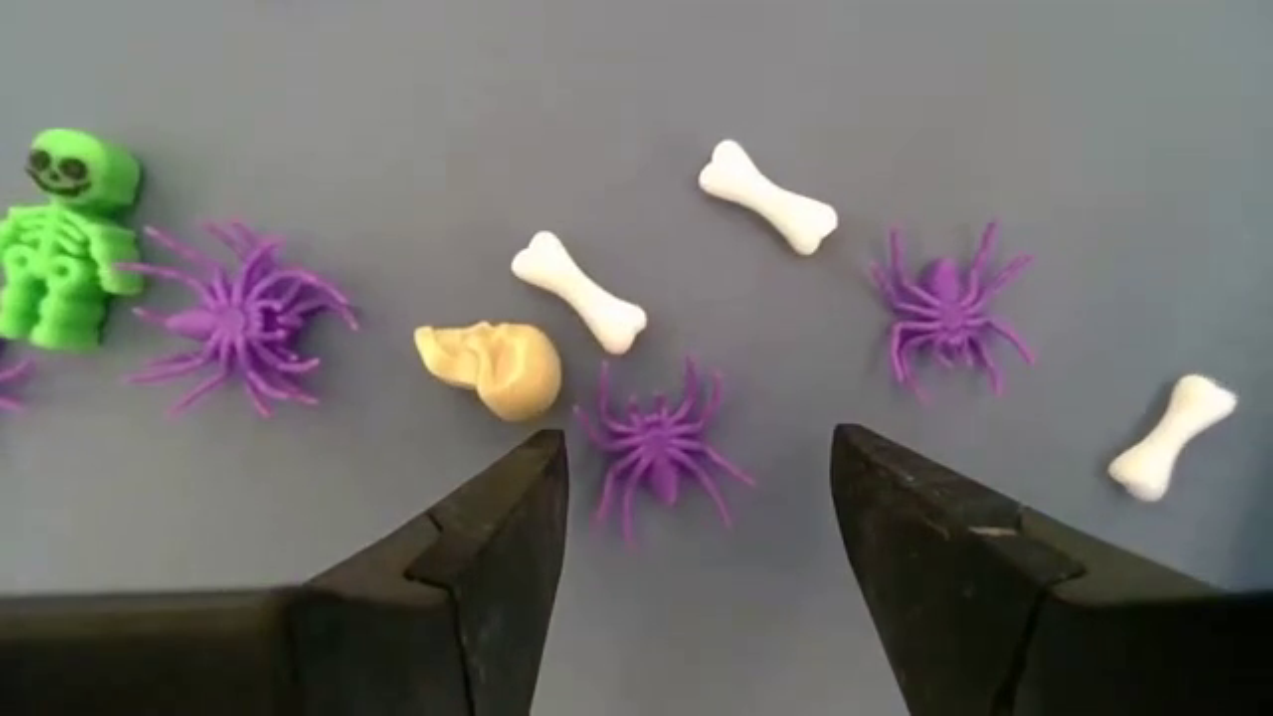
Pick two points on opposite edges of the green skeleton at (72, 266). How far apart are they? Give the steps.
Actual size ≈ 3.4 cm
Edge pixels: (72, 130), (72, 351)
Apparent size = 351 - 130 = 221 px
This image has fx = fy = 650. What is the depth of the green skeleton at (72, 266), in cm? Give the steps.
Distance = focal length * actual size / apparent size = 650 * 3.4 / 221 = 10.0 cm
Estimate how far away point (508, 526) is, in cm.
7.1
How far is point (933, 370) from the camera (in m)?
0.119
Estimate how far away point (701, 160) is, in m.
0.115
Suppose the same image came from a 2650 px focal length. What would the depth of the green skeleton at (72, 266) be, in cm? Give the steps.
Distance = focal length * actual size / apparent size = 2650 * 3.4 / 221 = 40.8 cm
